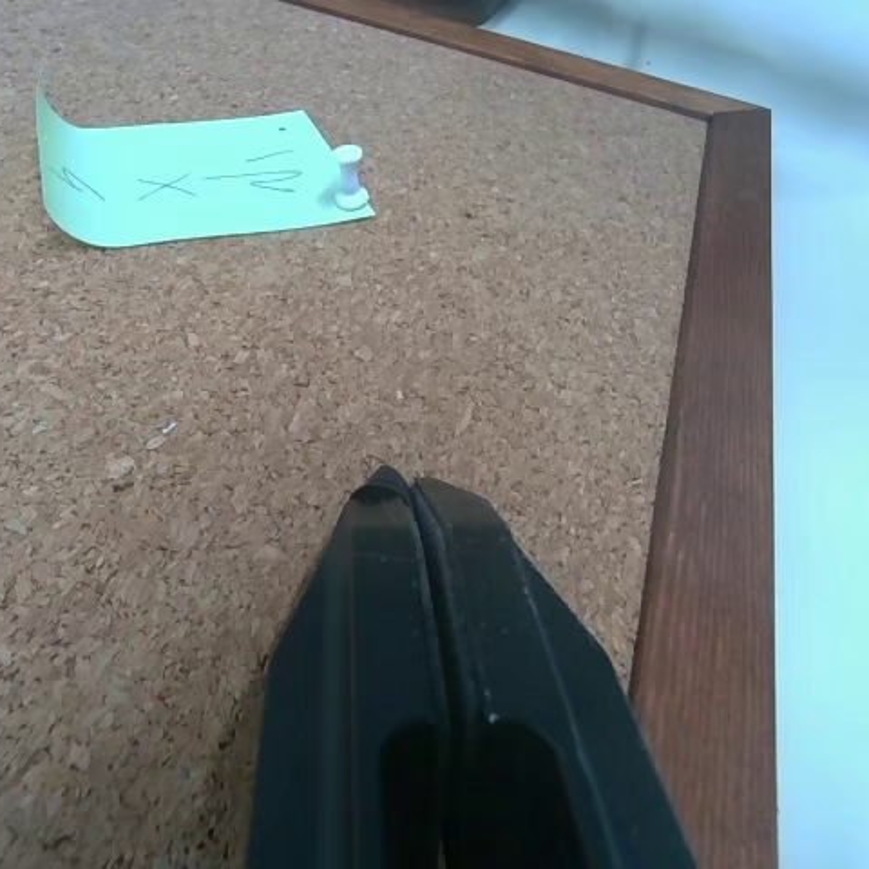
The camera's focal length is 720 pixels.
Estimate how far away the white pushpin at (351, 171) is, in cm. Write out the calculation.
Real size ~ 1.4 cm
Opposite edges: (351, 145), (351, 210)
Size in the image = 210 - 145 = 65 px
Depth = focal length * real size / size in the image = 720 * 1.4 / 65 = 15.5 cm
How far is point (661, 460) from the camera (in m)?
0.121
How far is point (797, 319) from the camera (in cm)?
16.1
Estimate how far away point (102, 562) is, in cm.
9.6
